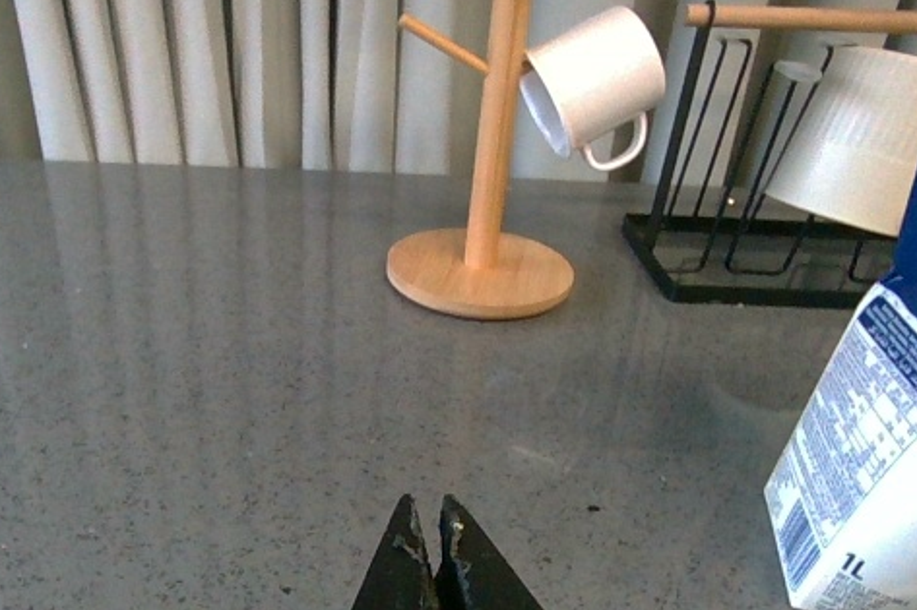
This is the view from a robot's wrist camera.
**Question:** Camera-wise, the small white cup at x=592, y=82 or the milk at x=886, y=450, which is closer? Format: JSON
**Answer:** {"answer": "milk"}

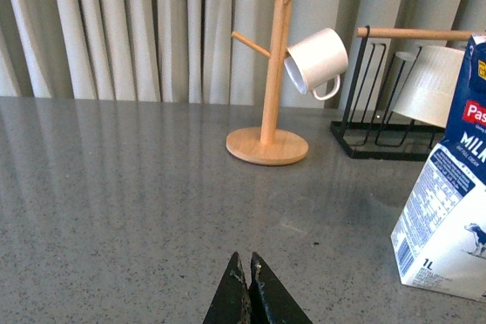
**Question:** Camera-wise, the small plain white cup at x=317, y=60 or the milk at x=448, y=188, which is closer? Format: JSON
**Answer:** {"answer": "milk"}

